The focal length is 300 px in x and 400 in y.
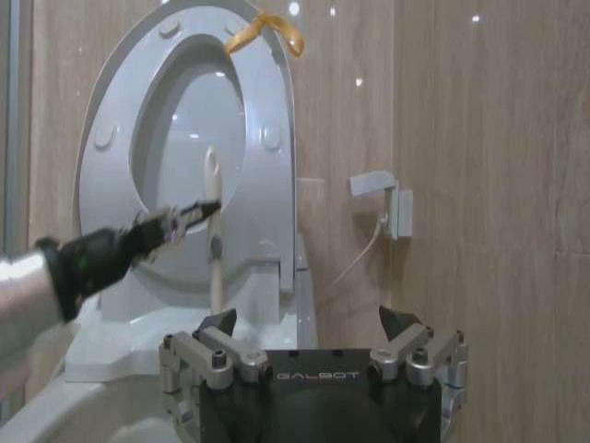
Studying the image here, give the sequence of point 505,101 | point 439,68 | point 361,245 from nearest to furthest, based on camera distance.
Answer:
point 505,101 → point 439,68 → point 361,245

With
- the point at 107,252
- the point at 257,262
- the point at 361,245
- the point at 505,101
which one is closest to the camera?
the point at 107,252

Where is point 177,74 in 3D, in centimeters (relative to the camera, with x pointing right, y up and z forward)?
(-23.7, 22.7, 59.1)

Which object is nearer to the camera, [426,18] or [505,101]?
[505,101]

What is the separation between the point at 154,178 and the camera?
554 mm

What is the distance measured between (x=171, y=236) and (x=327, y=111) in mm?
600

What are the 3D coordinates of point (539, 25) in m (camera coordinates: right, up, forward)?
(0.283, 0.174, 0.339)

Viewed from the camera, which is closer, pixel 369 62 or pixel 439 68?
pixel 439 68

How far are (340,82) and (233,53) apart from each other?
1.190 feet

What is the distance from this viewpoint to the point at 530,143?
352 mm

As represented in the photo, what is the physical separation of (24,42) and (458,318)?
1204 millimetres

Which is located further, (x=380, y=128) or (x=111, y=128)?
(x=380, y=128)

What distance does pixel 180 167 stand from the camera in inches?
22.77

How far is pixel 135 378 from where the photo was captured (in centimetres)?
45.8

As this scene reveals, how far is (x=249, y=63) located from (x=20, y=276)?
1.409 ft

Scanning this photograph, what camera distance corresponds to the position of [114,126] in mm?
519

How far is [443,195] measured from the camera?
56.7cm

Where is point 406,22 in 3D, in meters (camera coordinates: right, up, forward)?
(0.287, 0.397, 0.768)

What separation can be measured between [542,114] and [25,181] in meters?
1.156

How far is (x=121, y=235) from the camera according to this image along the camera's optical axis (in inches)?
12.04

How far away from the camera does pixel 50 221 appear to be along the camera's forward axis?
32.29 inches

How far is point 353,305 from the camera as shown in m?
0.776

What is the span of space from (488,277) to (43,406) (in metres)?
0.640
